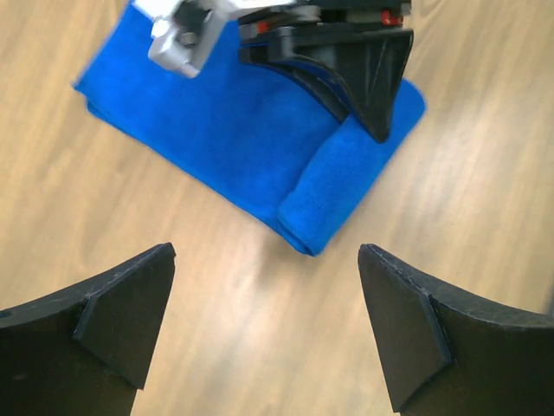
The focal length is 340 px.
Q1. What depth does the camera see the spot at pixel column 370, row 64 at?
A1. Its depth is about 0.226 meters.

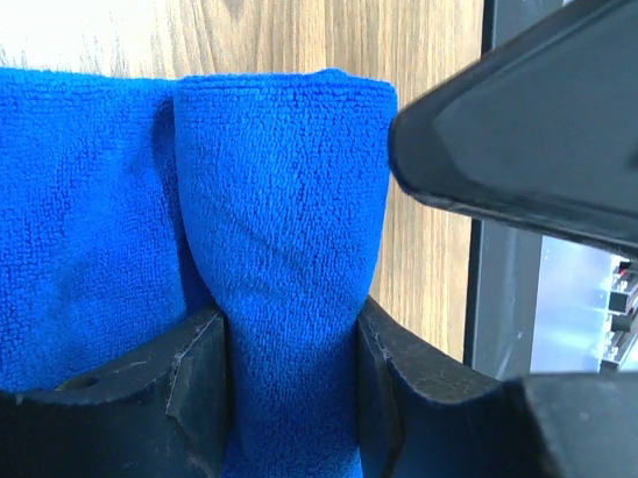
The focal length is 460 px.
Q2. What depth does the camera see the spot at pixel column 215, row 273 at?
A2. Its depth is about 0.112 meters.

